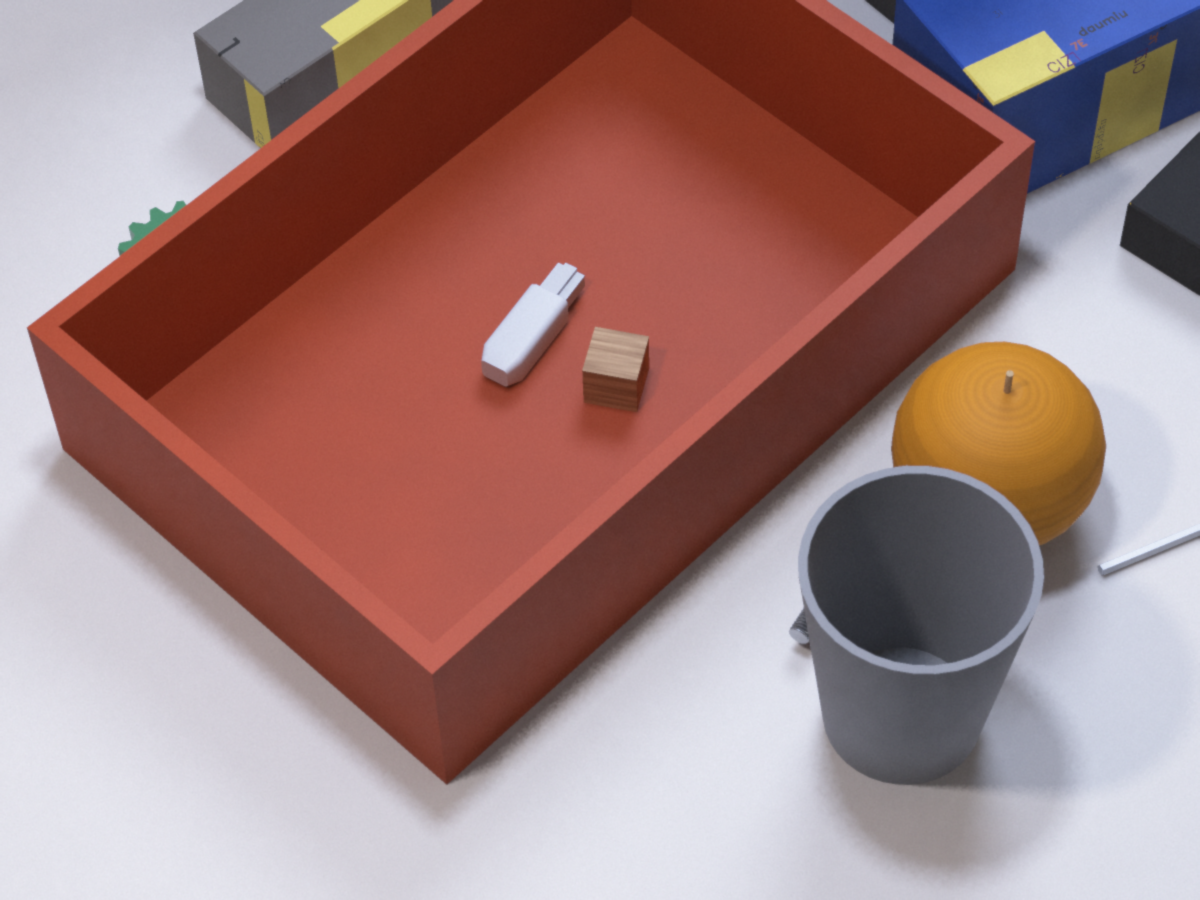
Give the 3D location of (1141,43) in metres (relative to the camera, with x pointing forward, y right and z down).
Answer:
(1.121, 0.201, -0.151)

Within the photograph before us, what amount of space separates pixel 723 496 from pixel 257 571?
16.4cm

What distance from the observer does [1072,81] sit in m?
1.115

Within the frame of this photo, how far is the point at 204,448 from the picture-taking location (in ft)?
3.601

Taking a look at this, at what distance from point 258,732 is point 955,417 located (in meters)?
0.261

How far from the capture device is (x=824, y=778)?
1021 mm

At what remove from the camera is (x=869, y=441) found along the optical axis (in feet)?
3.600

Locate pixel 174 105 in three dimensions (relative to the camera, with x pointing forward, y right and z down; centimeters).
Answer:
(119.4, -16.8, -13.6)

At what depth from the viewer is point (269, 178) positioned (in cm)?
108.4

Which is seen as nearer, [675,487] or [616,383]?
[675,487]

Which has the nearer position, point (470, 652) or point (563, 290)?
point (470, 652)

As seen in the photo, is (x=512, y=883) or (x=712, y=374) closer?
(x=512, y=883)

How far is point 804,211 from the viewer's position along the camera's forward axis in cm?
115.4

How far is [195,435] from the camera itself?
3.612 feet

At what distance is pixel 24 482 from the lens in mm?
1094

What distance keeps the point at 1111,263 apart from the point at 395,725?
33.1cm

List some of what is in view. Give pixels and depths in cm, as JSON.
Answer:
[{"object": "block", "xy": [615, 369], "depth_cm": 108.9}]

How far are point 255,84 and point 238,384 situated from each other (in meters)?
0.119
